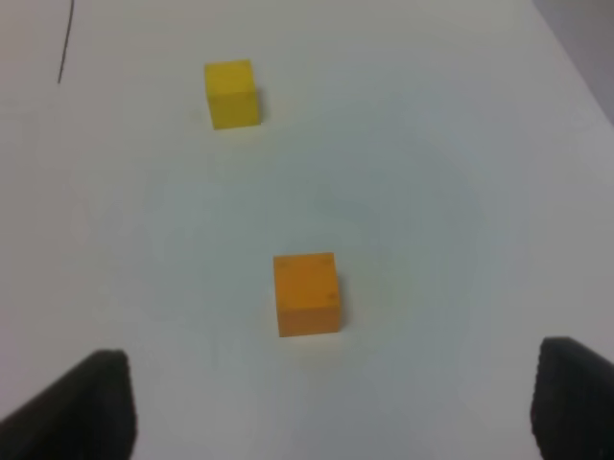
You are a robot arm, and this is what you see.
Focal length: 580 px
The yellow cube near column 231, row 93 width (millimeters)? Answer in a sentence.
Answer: The true width of the yellow cube near column 231, row 93 is 40 mm.
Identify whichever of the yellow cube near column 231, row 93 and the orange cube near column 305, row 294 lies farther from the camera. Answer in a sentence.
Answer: Of the yellow cube near column 231, row 93 and the orange cube near column 305, row 294, the one farther from the camera is the yellow cube.
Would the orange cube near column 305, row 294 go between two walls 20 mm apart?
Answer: no
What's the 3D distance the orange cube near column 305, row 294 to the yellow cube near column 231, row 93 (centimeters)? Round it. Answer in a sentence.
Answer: The orange cube near column 305, row 294 and the yellow cube near column 231, row 93 sit about 19 cm from each other.
